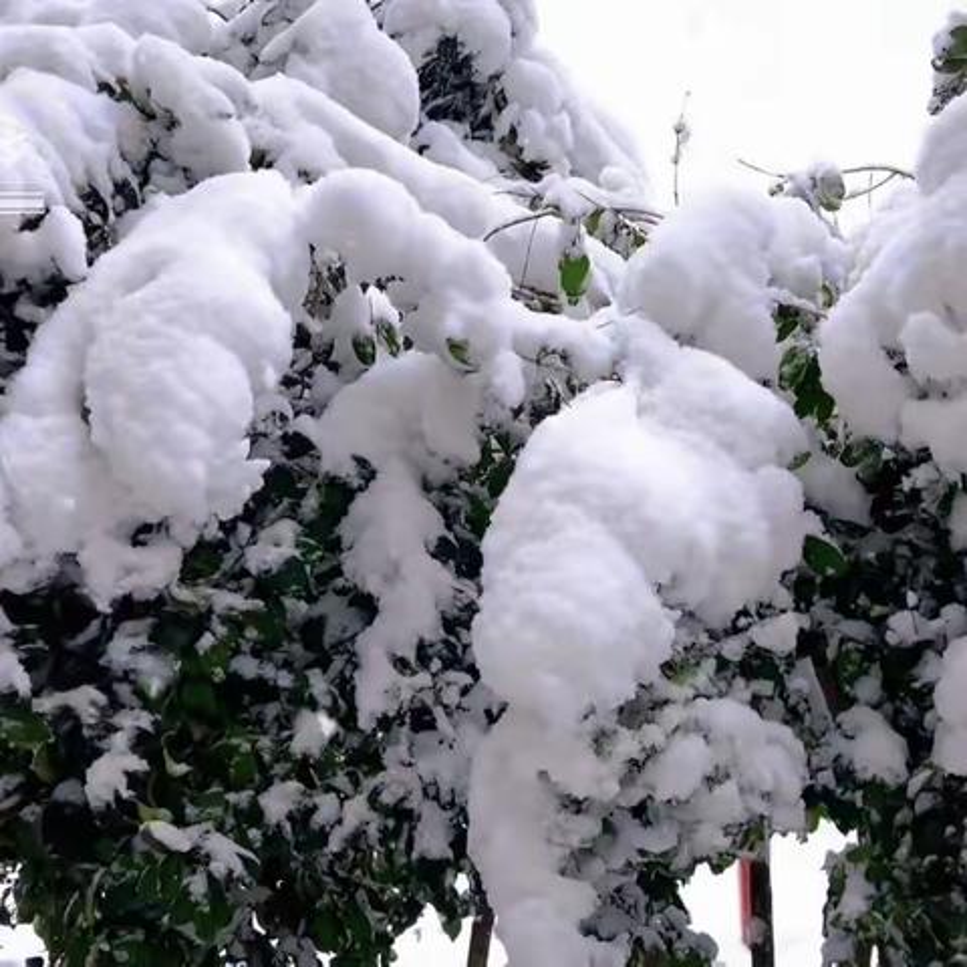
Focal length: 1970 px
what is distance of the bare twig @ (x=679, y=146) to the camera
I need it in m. Roughly 4.13 m.
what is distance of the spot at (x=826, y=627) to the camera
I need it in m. Roughly 2.94 m.
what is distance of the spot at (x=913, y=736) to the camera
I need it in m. Roughly 2.90 m.
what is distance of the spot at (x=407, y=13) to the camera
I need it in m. Roughly 5.27 m.
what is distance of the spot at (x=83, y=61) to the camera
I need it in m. Roughly 3.01 m.
